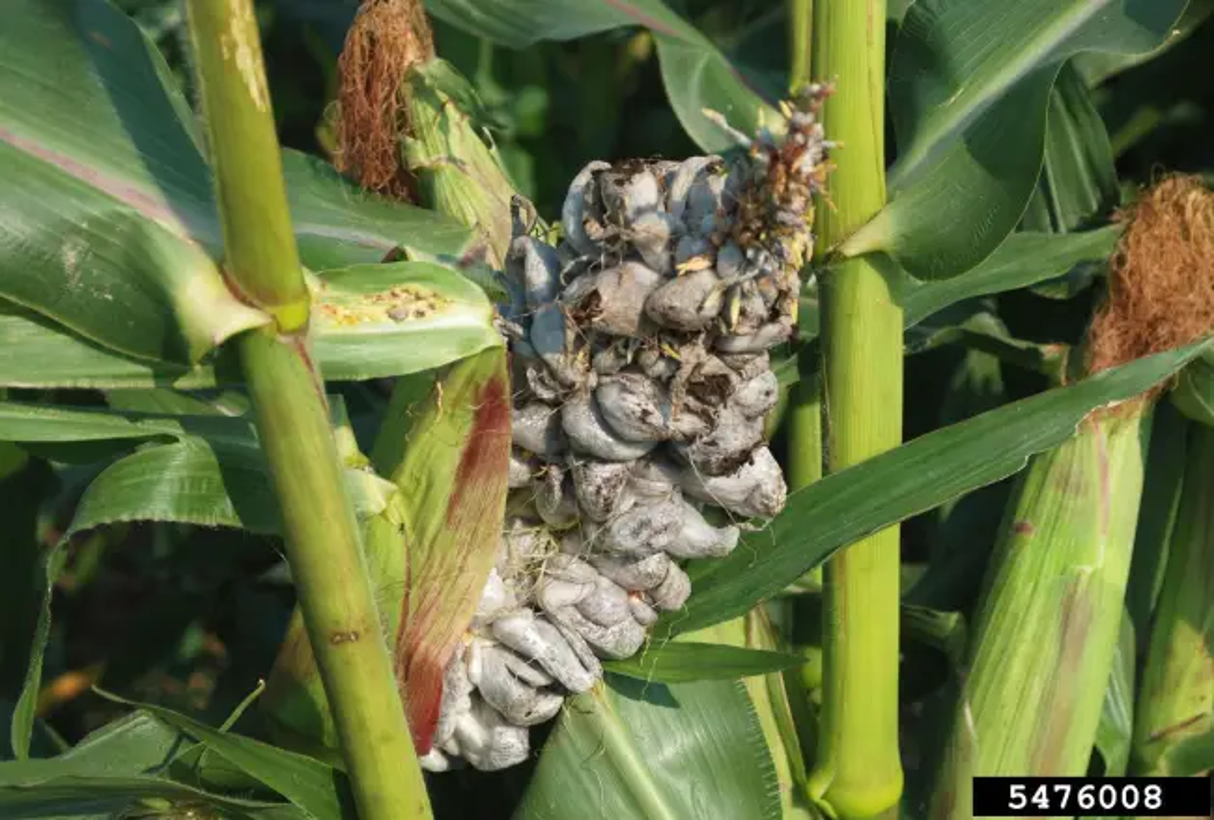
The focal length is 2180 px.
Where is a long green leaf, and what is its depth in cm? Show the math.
Pixel: (1007, 269)
Opposite edges: (903, 305), (1119, 232)
Size in the image = √((1119 - 903)² + (305 - 232)²) = 228 px
Real size ≈ 8.6 cm
Depth = focal length · real size / size in the image = 2180 · 8.6 / 228 = 82.2 cm
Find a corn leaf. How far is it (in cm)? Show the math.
Pixel: (701, 662)
Opposite edges: (604, 665), (802, 660)
Size in the image = √((802 - 604)² + (665 - 660)²) = 198 px
Real size ≈ 6.4 cm
Depth = focal length · real size / size in the image = 2180 · 6.4 / 198 = 70.5 cm
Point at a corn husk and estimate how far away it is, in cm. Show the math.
Pixel: (417, 542)
Opposite edges: (335, 748), (499, 348)
Size in the image = √((499 - 335)² + (748 - 348)²) = 432 px
Real size ≈ 13.0 cm
Depth = focal length · real size / size in the image = 2180 · 13.0 / 432 = 65.6 cm
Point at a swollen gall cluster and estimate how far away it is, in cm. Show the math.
Pixel: (632, 417)
Opposite edges: (492, 764), (811, 86)
Size in the image = √((811 - 492)² + (764 - 86)²) = 749 px
Real size ≈ 21.8 cm
Depth = focal length · real size / size in the image = 2180 · 21.8 / 749 = 63.4 cm
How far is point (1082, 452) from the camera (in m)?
0.839
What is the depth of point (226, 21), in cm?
52.2
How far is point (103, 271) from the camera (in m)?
0.580
